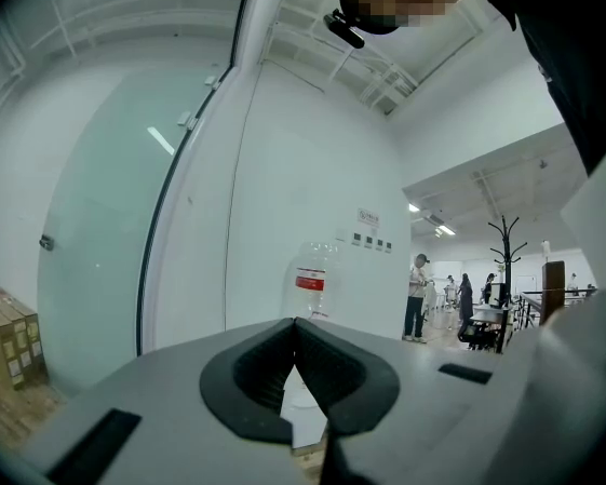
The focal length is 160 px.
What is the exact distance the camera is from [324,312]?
0.937 m

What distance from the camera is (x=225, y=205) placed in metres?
0.835

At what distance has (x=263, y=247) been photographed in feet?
2.958

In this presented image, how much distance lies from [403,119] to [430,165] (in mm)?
815

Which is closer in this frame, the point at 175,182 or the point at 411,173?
the point at 175,182

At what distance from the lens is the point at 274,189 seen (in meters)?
0.965

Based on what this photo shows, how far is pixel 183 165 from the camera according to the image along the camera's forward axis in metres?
0.548

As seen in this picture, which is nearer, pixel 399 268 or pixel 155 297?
pixel 155 297

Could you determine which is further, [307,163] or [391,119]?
[391,119]

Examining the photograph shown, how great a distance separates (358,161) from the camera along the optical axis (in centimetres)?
129.5

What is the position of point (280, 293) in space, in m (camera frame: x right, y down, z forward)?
(-0.130, 0.296, 0.916)

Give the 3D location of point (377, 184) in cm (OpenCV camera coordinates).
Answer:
(67.6, -52.5, 136.4)

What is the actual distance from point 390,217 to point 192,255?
1539mm

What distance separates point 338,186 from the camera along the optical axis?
1170 millimetres

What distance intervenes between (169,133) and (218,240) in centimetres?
58.1

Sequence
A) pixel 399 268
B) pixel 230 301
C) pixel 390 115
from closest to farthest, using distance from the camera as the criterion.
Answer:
pixel 230 301
pixel 399 268
pixel 390 115

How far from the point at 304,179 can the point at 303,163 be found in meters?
0.127

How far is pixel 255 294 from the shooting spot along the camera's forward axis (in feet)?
2.813

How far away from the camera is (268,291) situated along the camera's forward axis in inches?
34.99

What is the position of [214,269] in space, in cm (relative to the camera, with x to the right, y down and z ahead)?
(-46.4, 14.3, 78.2)

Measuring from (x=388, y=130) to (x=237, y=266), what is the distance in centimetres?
218.2

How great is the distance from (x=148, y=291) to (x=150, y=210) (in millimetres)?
317

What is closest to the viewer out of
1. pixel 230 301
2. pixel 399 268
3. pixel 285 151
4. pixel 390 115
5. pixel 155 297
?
pixel 155 297
